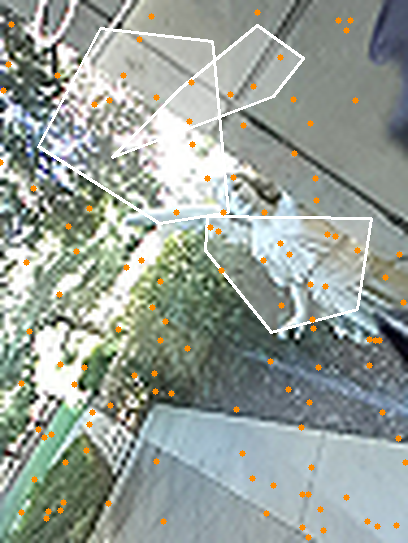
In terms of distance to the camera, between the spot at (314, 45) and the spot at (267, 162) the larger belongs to the spot at (267, 162).
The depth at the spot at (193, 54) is 19 inches.
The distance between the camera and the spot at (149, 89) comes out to 22 inches.
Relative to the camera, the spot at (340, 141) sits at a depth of 20 inches.
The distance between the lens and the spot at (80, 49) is 21 inches.
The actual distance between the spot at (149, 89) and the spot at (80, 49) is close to 5 inches.
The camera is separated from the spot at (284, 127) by 20 inches.
